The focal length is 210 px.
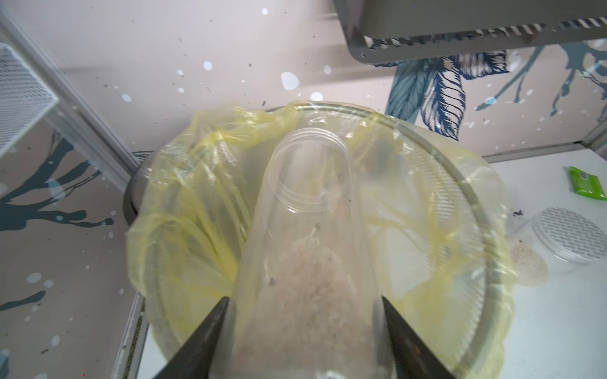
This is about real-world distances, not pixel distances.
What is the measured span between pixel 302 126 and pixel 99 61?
1.048 ft

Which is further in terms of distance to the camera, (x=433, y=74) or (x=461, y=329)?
(x=433, y=74)

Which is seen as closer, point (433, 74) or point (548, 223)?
point (548, 223)

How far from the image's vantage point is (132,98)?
1.167 feet

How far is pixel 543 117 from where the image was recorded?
1.769 ft

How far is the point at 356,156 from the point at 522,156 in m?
0.63

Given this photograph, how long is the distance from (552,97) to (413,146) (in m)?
0.57

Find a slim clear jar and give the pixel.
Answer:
[309, 210]

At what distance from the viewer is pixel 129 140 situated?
409 mm

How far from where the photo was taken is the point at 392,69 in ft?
1.31

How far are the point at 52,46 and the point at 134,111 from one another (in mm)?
111

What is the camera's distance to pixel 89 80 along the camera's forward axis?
1.069 ft

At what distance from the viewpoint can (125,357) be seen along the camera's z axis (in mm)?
377

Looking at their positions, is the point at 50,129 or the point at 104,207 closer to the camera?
the point at 50,129

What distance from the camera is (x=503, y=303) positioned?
4.83 inches

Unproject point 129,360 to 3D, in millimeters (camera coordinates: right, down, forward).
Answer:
(-300, 286, 370)

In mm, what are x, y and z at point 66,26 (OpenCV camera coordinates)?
(-309, -195, 278)

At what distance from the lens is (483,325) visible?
11.9cm
